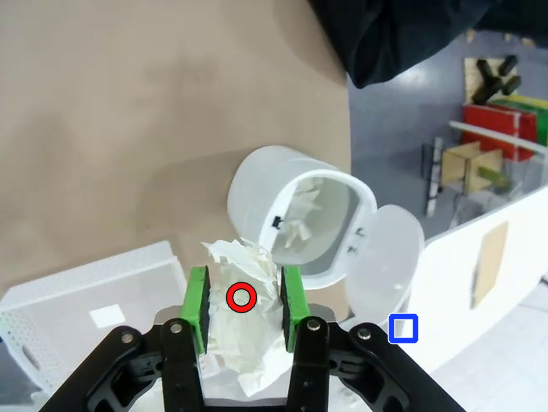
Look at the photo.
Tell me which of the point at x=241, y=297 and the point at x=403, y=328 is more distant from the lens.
the point at x=403, y=328
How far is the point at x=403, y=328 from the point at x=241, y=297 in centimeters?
71.3 centimeters
